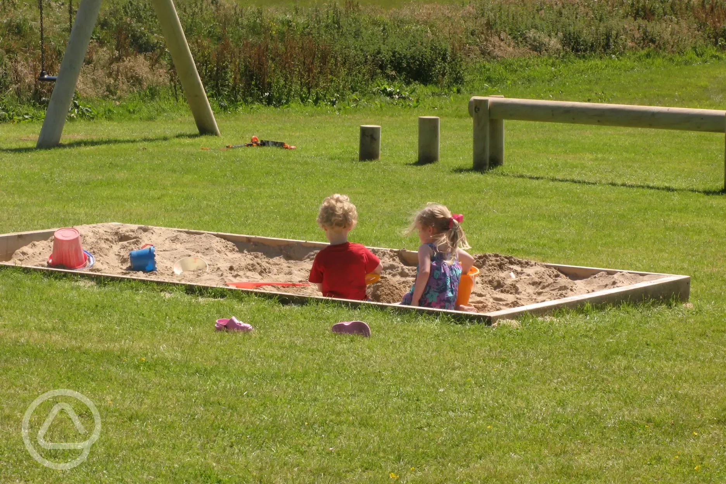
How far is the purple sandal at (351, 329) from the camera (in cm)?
1161.7
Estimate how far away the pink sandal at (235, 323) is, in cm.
1175.0
